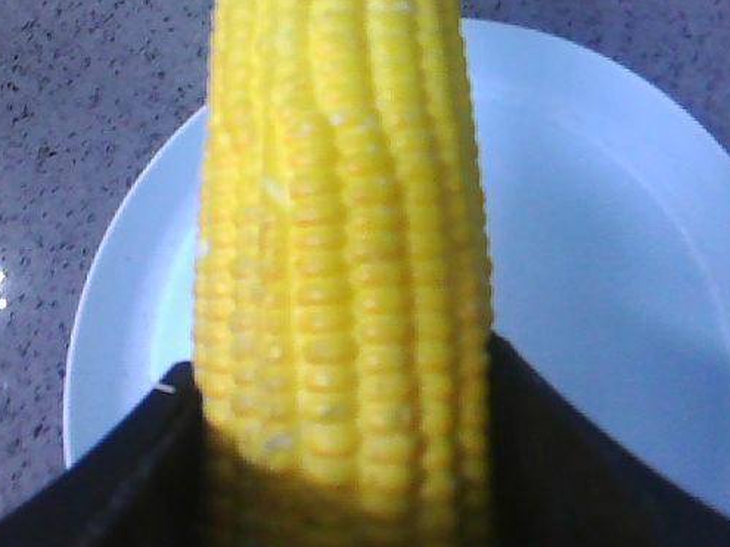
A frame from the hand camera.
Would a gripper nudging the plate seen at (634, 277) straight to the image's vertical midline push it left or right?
left

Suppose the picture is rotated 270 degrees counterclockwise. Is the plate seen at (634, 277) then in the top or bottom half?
bottom

